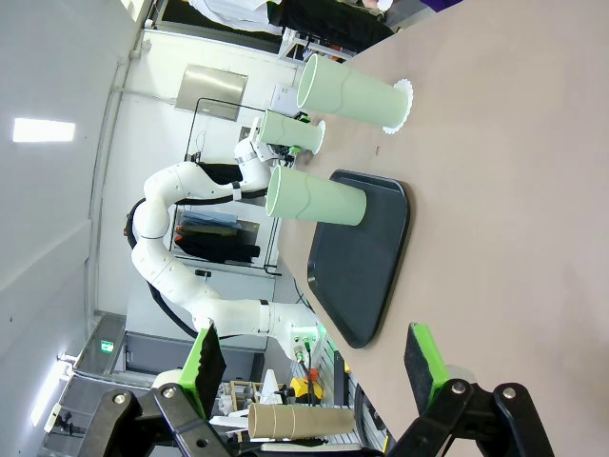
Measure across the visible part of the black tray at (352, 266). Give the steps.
Real size ≈ 26.4 cm
Opposite edges: (335, 324), (375, 176)
Apparent size = √((375 - 335)² + (324 - 176)²) = 153 px
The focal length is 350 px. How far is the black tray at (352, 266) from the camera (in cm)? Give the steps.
Distance from the camera = focal length × real size / apparent size = 350 × 26.4 / 153 = 60.4 cm
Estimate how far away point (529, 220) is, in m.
0.27
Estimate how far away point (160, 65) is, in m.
3.65
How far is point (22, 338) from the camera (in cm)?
211.8
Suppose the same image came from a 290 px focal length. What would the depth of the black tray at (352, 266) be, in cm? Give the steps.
Distance from the camera = focal length × real size / apparent size = 290 × 26.4 / 153 = 50.0 cm
